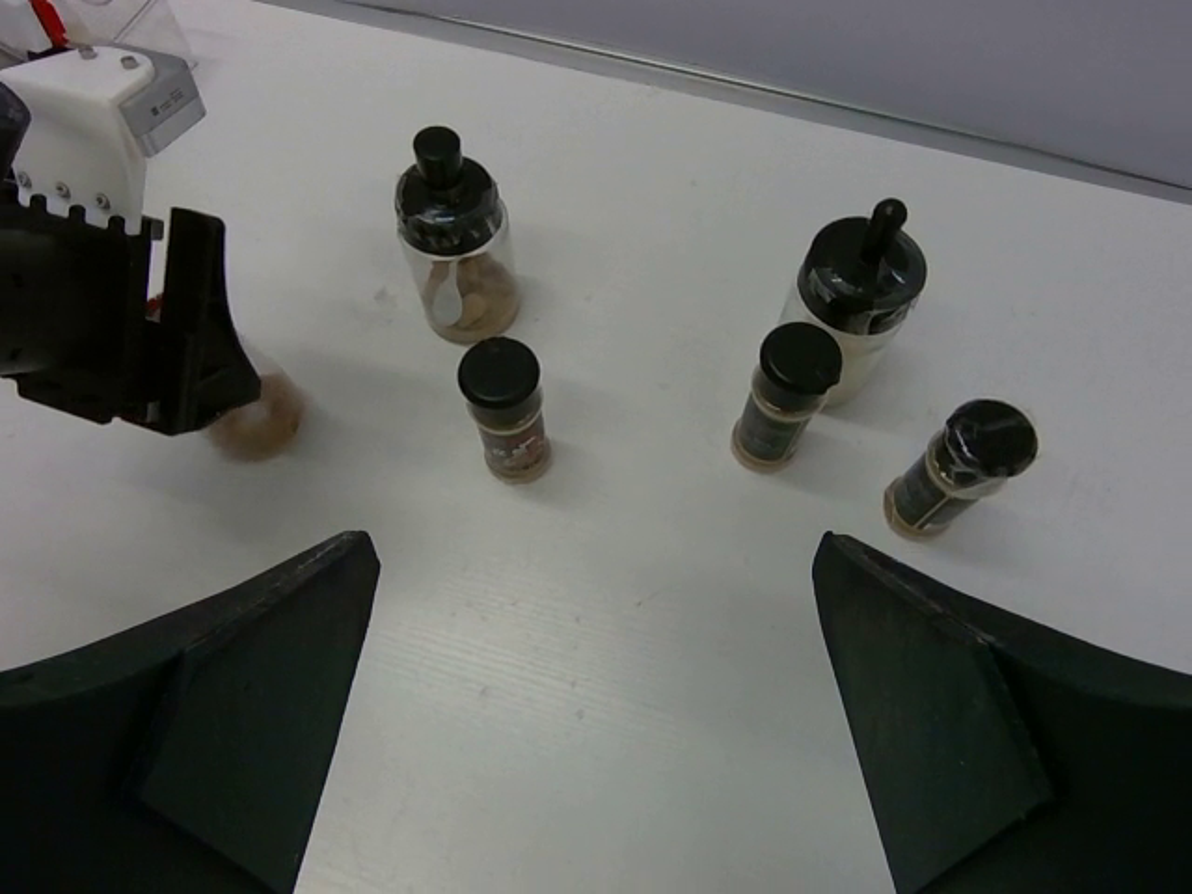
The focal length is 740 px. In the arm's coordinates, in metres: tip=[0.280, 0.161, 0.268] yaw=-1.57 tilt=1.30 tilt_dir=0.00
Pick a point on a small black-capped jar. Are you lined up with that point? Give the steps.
Small black-capped jar: at (988, 442)
Spot straight below the gripper: (600, 700)
Offset right in the image ≈ 0.181 m
Offset up in the image ≈ 0.102 m
Image right, in the arm's axes = (cos(yaw), sin(yaw)) = (cos(-1.57), sin(-1.57)) = (0.001, -1.000)
Image up, in the arm's axes = (-sin(yaw), cos(yaw)) = (1.000, 0.001)
Move = offset right * image right + offset up * image up = 0.181 * (0.001, -1.000) + 0.102 * (1.000, 0.001) = (0.102, -0.181) m
Target = tip + move = (0.280, 0.161) + (0.102, -0.181) = (0.382, -0.020) m
Distance to move = sqrt(0.102^2 + (-0.181)^2) = 0.208 m
Lined up (within 0.02 m)? 0.208 >= 0.02, so no
